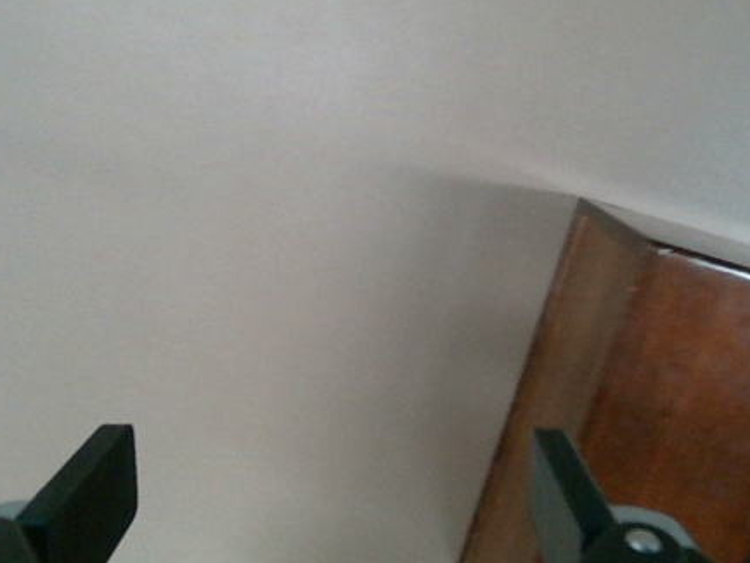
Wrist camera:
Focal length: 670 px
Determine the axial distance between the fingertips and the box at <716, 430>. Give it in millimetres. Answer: 167 millimetres
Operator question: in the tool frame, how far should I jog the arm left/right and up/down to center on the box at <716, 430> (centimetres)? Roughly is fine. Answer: 18 centimetres to the right, then 6 centimetres down
